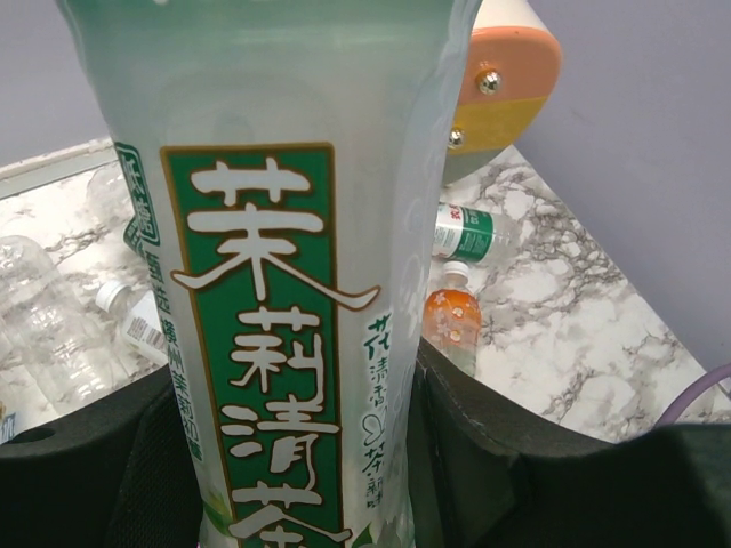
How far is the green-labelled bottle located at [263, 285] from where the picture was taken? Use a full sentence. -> From the viewpoint of this photo, the green-labelled bottle located at [263, 285] is 0.066 meters away.
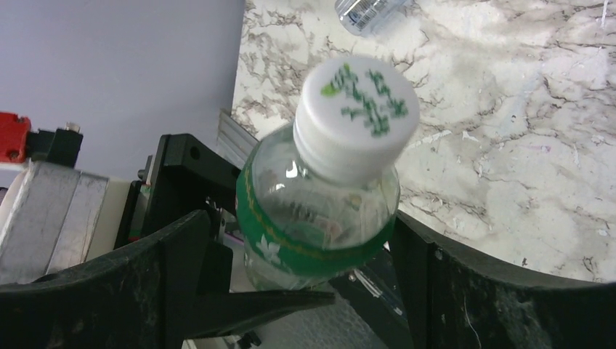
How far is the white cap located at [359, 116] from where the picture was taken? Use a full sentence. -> From the viewpoint of this photo, the white cap located at [359, 116] is 0.076 meters away.
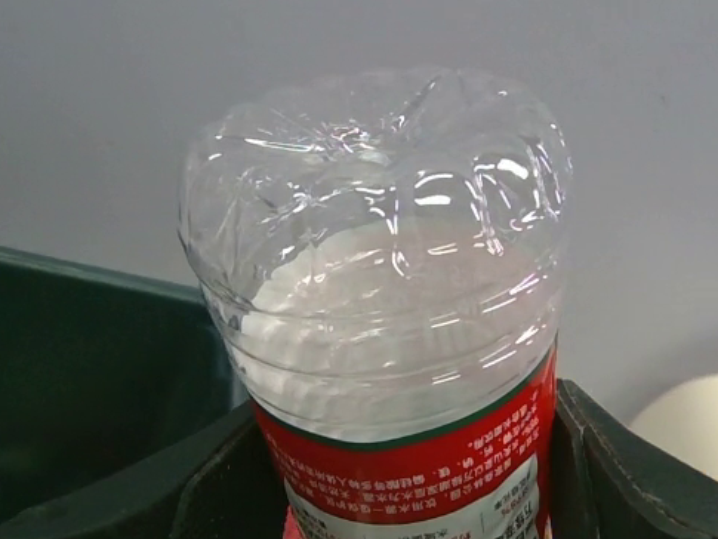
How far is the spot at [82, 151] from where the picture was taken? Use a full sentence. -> From the viewpoint of this photo, the spot at [82, 151] is 0.488 meters away.
